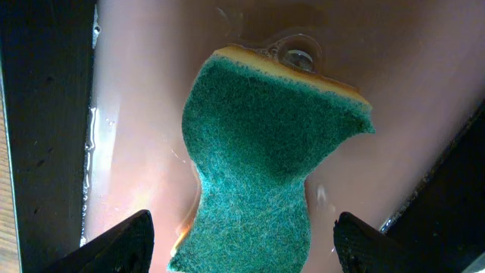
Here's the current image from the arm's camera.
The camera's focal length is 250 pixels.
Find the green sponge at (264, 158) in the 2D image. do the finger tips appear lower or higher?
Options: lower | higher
lower

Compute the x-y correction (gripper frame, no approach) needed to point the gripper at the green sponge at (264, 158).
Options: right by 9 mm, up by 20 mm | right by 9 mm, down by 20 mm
right by 9 mm, up by 20 mm

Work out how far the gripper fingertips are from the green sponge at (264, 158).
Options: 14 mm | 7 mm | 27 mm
27 mm

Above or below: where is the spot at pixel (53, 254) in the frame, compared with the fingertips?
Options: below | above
below

